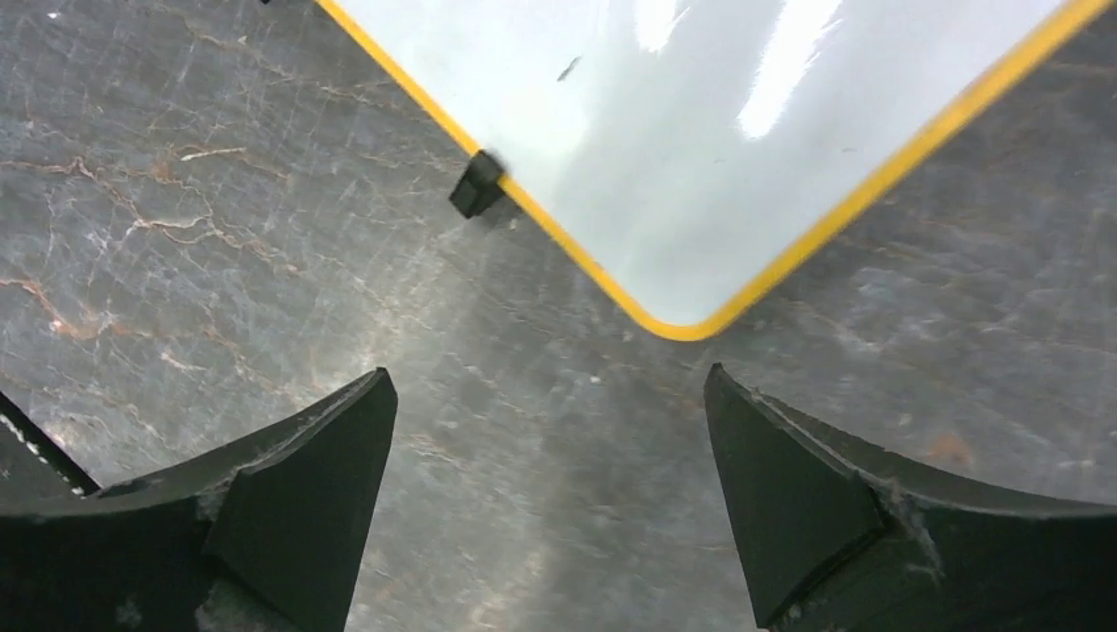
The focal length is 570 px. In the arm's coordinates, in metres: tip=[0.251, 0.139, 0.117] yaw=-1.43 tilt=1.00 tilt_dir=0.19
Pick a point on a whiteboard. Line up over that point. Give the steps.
Whiteboard: at (700, 125)
Going straight down, the gripper lands at: (573, 380)
Error right in the picture ≈ 0.046 m
Error up in the picture ≈ 0.081 m
Picture right, in the arm's axes = (cos(yaw), sin(yaw)) = (cos(-1.43), sin(-1.43)) = (0.140, -0.990)
Picture up, in the arm's axes = (-sin(yaw), cos(yaw)) = (0.990, 0.140)
Move = error right · picture right + error up · picture up = 0.046 · (0.140, -0.990) + 0.081 · (0.990, 0.140) = (0.087, -0.034) m
New position = tip + move = (0.251, 0.139) + (0.087, -0.034) = (0.338, 0.105) m
Length of the move = √(0.087² + (-0.034)²) = 0.093 m
Lined up before the move (within 0.02 m)? 0.093 ≥ 0.02, so no
